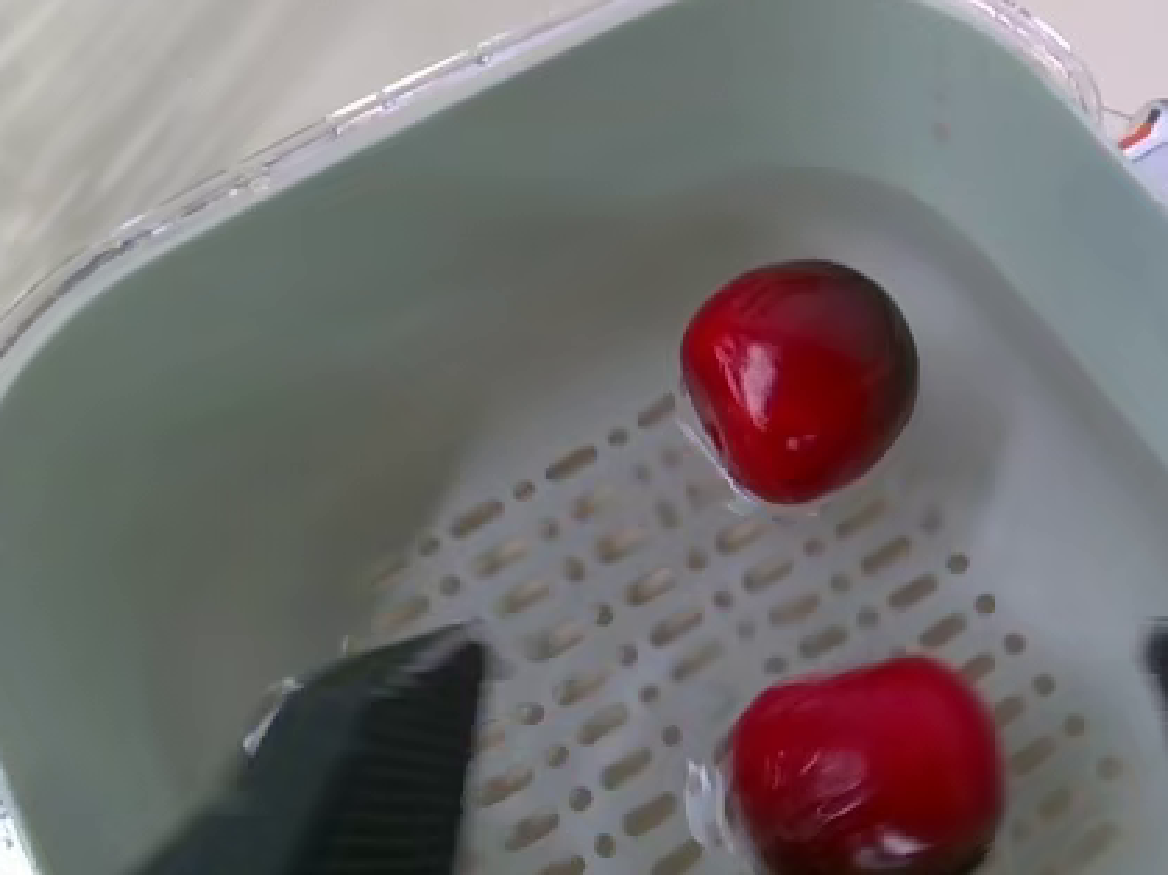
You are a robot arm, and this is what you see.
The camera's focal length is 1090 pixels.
- What is the distance between the camera and the detached round red cherry near (798, 352)?
- Roughly 15.1 cm from the viewpoint.
- Quick check: width of the detached round red cherry near (798, 352)?
- About 3.3 cm, judging by the image.
